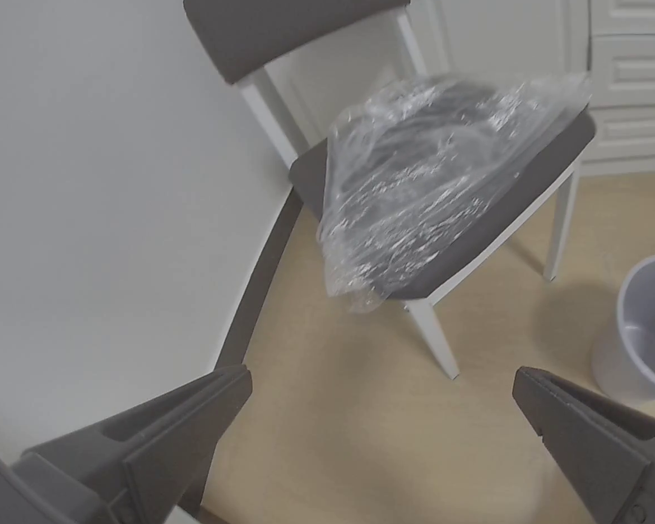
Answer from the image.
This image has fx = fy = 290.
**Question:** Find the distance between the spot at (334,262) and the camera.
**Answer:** ~27.1 cm

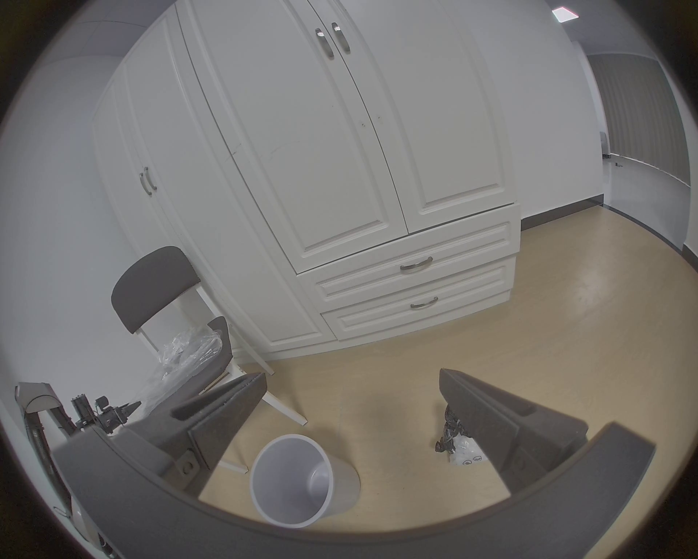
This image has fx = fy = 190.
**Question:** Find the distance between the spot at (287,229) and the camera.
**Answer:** ~56.6 cm

